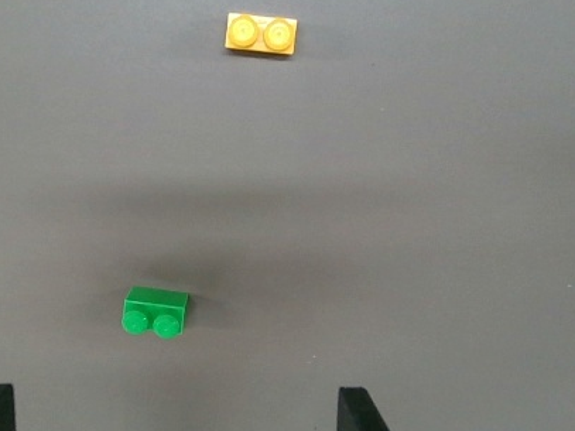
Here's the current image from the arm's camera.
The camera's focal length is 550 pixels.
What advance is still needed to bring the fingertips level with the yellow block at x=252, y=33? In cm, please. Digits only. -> 35
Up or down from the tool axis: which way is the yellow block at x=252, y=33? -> up
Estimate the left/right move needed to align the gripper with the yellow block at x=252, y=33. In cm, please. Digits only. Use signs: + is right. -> +4
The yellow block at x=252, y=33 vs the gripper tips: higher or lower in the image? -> higher
